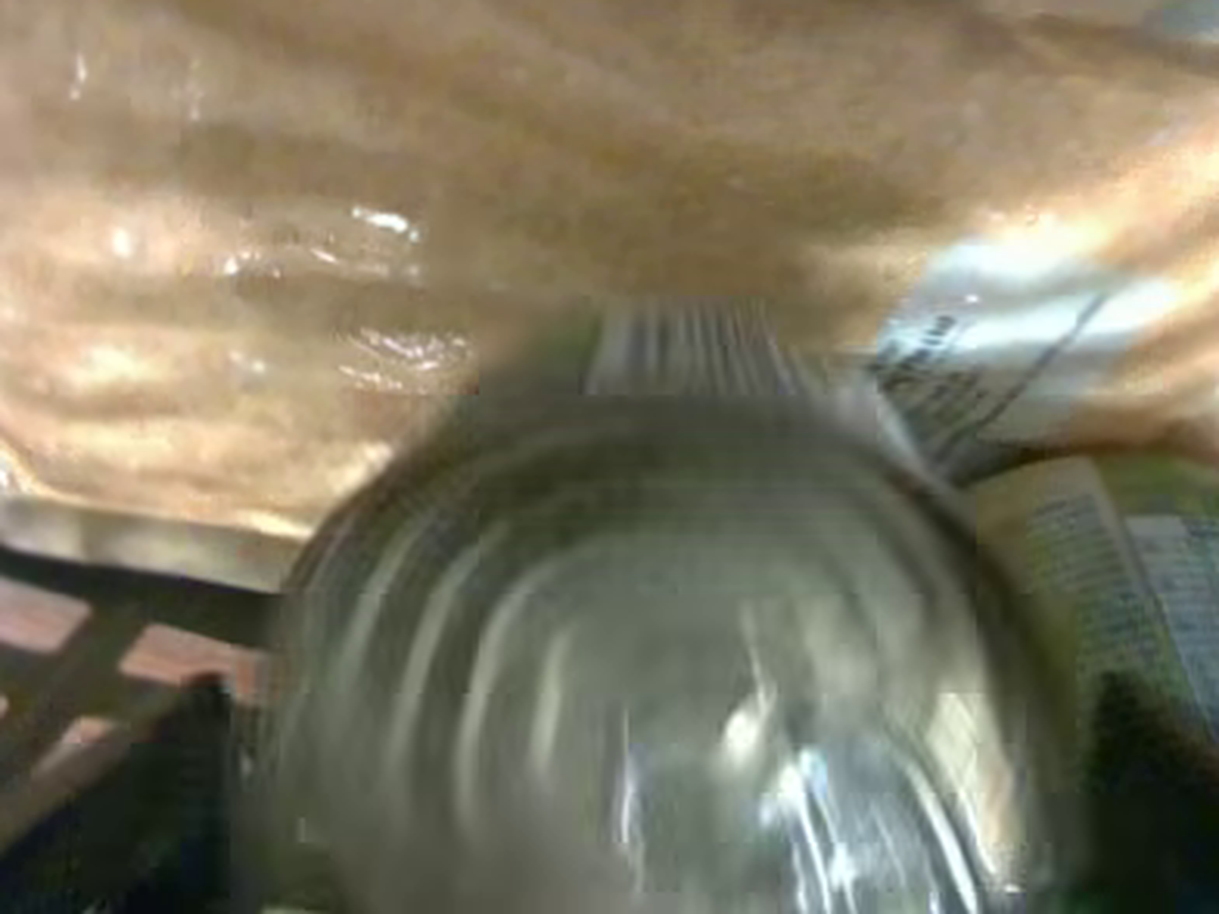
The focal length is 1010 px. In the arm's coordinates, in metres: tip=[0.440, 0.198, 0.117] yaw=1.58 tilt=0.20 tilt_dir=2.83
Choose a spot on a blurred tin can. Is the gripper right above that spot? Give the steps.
Blurred tin can: pixel (651, 638)
Where the gripper would land: (666, 725)
Error right in the image ≈ -0.002 m
Error up in the image ≈ 0.019 m
Image right, in the arm's axes = (cos(yaw), sin(yaw)) = (cos(1.58), sin(1.58)) = (-0.009, 1.000)
Image up, in the arm's axes = (-sin(yaw), cos(yaw)) = (-1.000, -0.009)
Move = error right · image right + error up · image up = -0.002 · (-0.009, 1.000) + 0.019 · (-1.000, -0.009) = (-0.019, -0.002) m
Goal = tip + move = (0.440, 0.198) + (-0.019, -0.002) = (0.421, 0.196) m
Distance to move = √((-0.019)² + (-0.002)²) = 0.019 m
Lined up (within 0.02 m)? 0.019 < 0.02, so yes
